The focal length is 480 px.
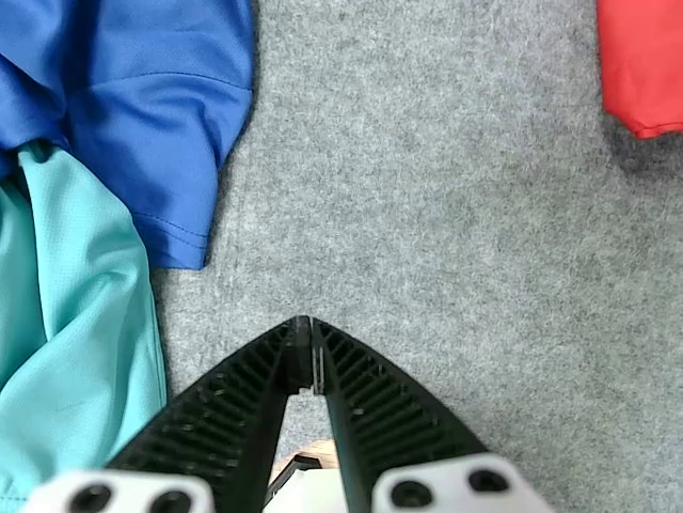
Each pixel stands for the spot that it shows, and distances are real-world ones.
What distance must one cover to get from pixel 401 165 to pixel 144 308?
153 millimetres

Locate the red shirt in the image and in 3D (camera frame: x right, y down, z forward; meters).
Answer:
(640, 64), at (0.139, -0.083, 0.216)

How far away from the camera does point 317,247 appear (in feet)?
0.852

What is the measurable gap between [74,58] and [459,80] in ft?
0.628

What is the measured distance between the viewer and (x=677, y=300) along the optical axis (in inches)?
10.15

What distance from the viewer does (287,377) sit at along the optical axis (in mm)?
121

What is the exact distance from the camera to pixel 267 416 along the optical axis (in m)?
0.101

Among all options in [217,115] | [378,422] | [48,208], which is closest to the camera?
[378,422]

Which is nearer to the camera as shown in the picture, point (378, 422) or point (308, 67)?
point (378, 422)

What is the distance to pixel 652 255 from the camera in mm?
256

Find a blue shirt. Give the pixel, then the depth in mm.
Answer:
(129, 96), 245 mm

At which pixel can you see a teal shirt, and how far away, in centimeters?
[64, 322], 22.3 centimeters

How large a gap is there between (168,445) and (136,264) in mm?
161

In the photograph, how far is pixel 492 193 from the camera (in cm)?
25.5

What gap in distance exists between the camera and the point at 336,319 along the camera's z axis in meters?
0.263

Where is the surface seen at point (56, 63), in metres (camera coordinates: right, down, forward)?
(-0.127, -0.087, 0.226)

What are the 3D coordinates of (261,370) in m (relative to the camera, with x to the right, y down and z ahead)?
(-0.015, 0.027, 0.111)

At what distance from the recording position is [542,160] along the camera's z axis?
25.3 cm

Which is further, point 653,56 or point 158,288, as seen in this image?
point 158,288

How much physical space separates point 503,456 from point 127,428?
19.9 cm
